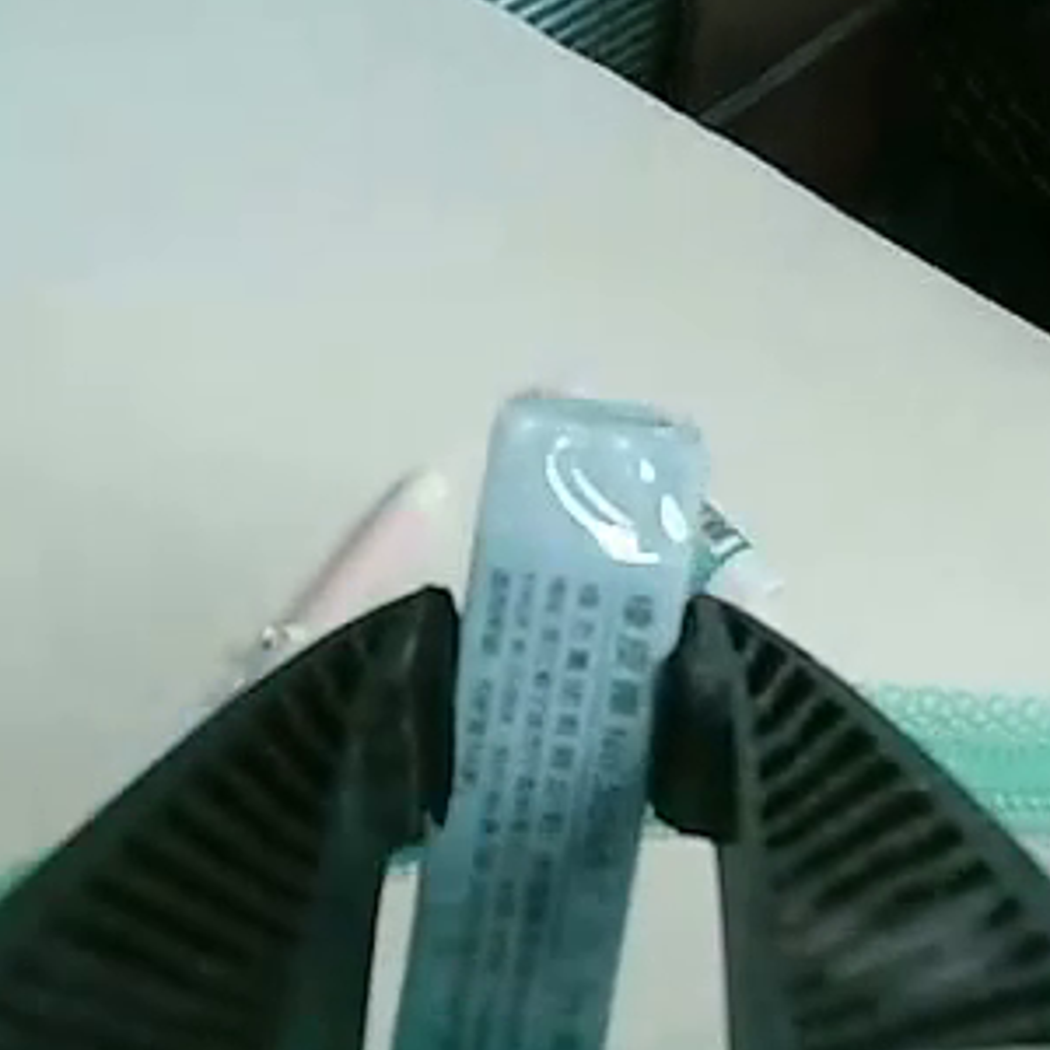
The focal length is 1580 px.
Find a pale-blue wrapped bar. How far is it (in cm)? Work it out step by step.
Position in the image: (582, 491)
Edge pixels: (452, 791), (642, 824)
Apparent size = sqrt((642 - 452)^2 + (824 - 791)^2) = 193 px
Real size ≈ 1.6 cm
Depth = focal length * real size / apparent size = 1580 * 1.6 / 193 = 13.1 cm
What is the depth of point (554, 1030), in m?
0.143
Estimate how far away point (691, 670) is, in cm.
12.6
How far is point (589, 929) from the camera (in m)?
0.139
